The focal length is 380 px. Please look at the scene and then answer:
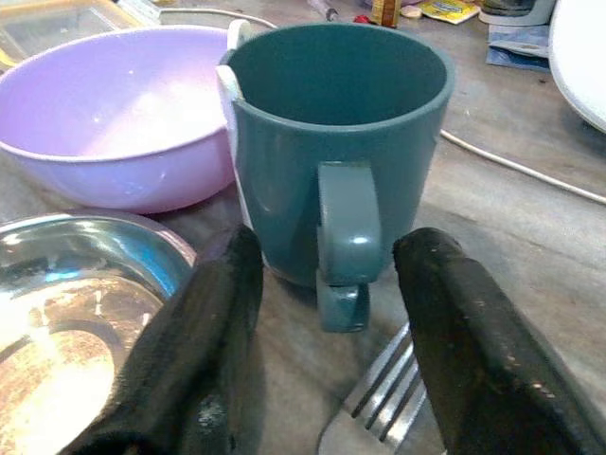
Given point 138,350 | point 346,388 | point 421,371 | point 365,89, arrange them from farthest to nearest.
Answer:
point 365,89
point 346,388
point 421,371
point 138,350

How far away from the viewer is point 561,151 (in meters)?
0.233

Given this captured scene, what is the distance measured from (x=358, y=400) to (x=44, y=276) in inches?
5.33

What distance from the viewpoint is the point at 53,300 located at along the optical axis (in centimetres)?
15.7

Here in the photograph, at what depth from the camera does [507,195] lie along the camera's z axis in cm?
20.7

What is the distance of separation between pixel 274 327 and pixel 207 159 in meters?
0.075

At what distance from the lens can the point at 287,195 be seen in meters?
0.123

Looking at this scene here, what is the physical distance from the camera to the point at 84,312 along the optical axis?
0.503 feet

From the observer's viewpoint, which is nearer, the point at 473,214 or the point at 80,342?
the point at 80,342

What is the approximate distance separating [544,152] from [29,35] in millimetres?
455

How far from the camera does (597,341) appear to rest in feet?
0.477

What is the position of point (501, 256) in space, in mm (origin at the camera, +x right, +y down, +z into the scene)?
(93, 16, 177)

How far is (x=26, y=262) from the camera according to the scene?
0.160 metres

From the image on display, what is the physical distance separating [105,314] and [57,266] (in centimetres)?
3.1

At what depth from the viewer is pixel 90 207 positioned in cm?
16.5

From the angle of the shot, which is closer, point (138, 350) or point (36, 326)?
point (138, 350)

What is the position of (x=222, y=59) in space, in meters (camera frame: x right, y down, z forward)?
(-0.028, -0.058, 0.135)

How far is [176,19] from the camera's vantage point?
42.7 cm

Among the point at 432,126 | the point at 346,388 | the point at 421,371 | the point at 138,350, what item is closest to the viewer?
the point at 138,350

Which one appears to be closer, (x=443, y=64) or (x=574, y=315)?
(x=443, y=64)

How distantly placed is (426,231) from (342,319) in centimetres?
3.1

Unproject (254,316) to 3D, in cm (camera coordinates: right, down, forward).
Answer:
(-1.1, 2.1, 8.6)

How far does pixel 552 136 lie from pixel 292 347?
0.714ft
